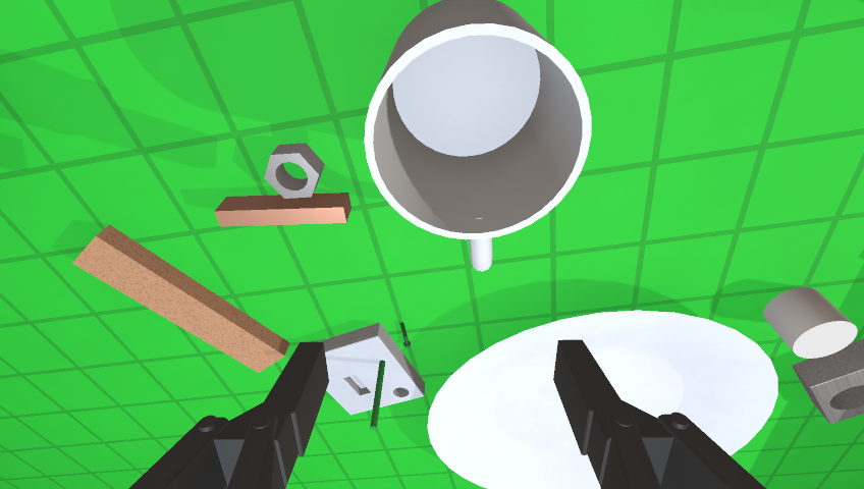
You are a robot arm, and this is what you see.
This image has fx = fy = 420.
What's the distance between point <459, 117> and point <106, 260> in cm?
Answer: 23.1 centimetres
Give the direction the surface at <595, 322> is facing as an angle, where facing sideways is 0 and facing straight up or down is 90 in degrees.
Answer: 69°
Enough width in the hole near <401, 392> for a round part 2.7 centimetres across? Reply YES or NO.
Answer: NO
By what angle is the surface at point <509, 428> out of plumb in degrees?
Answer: 90°
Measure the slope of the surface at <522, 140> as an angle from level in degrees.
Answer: 90°
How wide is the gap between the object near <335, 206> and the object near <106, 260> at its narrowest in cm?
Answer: 6.7 centimetres
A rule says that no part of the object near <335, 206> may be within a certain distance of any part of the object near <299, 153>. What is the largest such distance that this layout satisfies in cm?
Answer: 0.5 centimetres
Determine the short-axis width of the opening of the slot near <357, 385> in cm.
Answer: 1.1 centimetres
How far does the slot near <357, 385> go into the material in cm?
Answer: 0.6 centimetres
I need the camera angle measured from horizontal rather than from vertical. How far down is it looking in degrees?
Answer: 54°
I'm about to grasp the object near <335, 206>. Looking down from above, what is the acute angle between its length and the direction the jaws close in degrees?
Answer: 1°
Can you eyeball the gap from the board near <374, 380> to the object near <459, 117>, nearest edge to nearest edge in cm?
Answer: 11.4 centimetres
